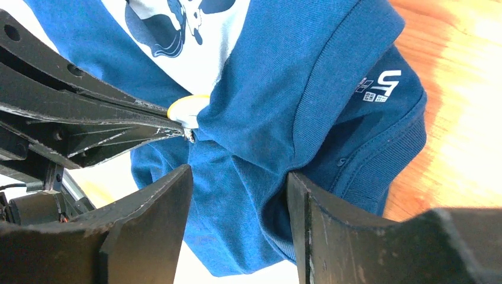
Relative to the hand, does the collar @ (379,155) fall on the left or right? Easy: right.
